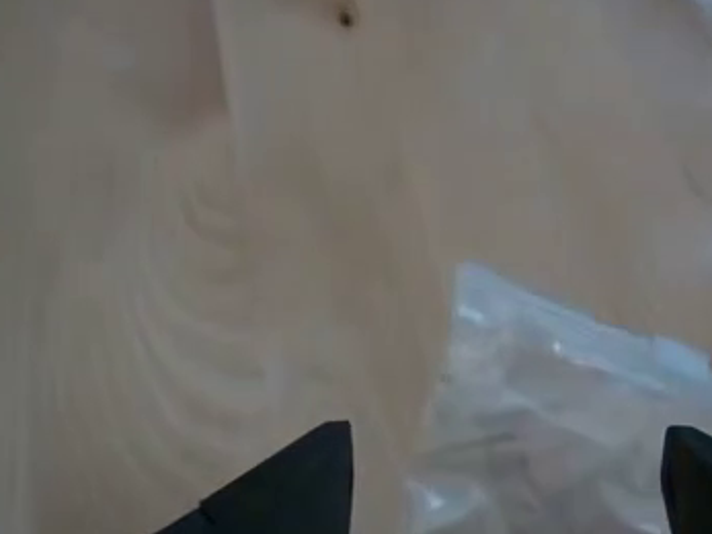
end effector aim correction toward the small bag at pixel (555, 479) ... Right 1.5 centimetres, down 2.2 centimetres.
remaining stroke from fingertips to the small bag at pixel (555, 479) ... 2.7 centimetres.
